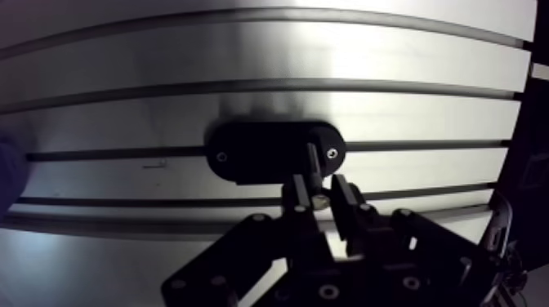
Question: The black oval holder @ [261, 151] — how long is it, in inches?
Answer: 4.1 in

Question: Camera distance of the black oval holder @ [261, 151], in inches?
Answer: 8.8 in

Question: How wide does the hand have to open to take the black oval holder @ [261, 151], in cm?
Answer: 4.5 cm

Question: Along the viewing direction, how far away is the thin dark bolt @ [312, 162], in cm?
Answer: 18.9 cm

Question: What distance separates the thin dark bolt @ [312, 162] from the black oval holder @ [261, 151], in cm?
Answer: 4.7 cm

